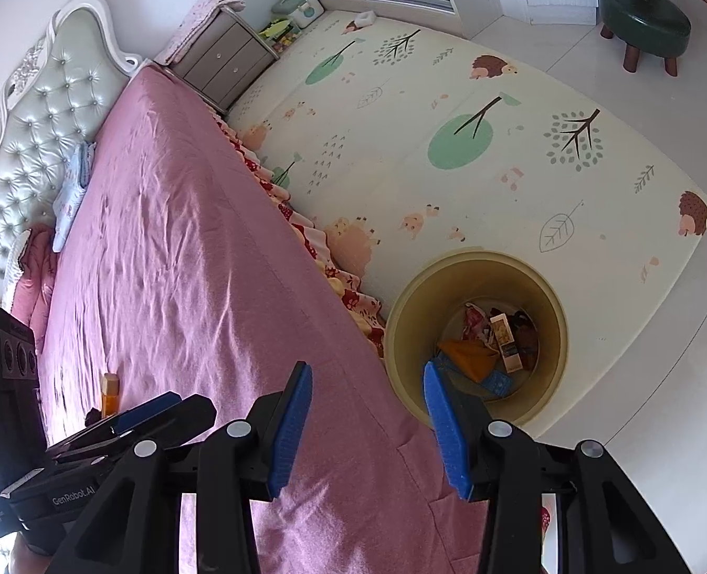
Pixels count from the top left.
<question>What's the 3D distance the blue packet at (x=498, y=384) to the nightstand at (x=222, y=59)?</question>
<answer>Approximately 69.2 inches.</answer>
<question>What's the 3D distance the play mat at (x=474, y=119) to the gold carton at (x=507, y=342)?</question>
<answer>Approximately 24.8 inches.</answer>
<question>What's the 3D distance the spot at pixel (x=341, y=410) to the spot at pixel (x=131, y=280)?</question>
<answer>Approximately 18.0 inches.</answer>
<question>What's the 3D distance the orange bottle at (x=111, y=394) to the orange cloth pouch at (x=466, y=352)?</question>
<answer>Approximately 27.9 inches.</answer>
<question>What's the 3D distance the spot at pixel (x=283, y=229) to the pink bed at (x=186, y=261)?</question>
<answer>Approximately 9.1 inches.</answer>
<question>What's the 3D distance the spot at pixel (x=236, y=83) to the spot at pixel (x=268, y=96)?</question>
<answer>Approximately 11.0 inches.</answer>
